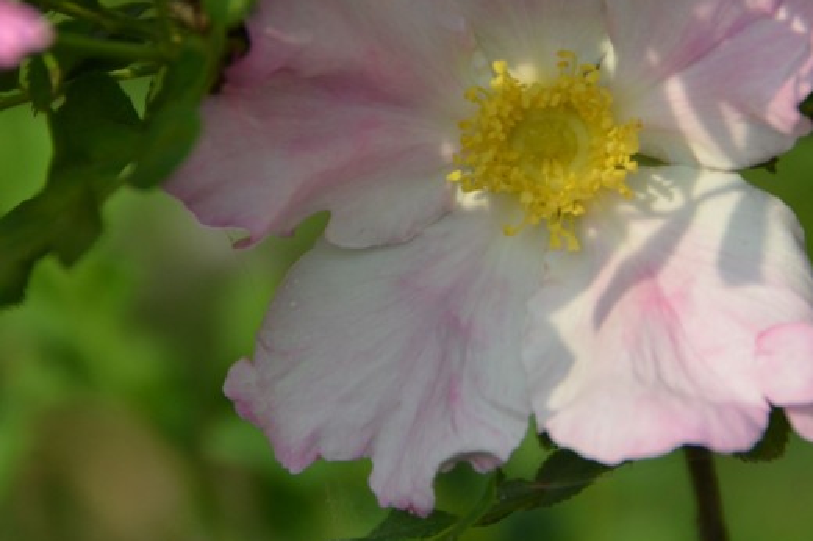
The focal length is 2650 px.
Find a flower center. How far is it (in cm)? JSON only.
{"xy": [546, 146], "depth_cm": 24.4}
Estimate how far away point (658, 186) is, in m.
0.237
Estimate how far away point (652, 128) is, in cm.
23.6
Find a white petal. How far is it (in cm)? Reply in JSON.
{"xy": [397, 355], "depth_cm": 22.7}
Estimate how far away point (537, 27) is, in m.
0.235
